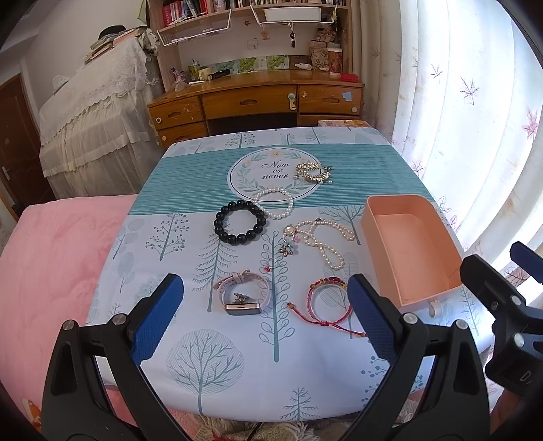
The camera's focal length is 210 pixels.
Prompt: The spot at (211, 179) closer than 23 cm to the lens?
(1) No
(2) Yes
Response: (1) No

Prompt: The spot at (179, 92) closer than 60 cm to the lens?
(1) No
(2) Yes
Response: (1) No

Prompt: The spot at (218, 178) closer than 31 cm to the lens?
(1) No
(2) Yes
Response: (1) No

Prompt: The spot at (328, 255) closer than 20 cm to the lens?
(1) Yes
(2) No
Response: (2) No

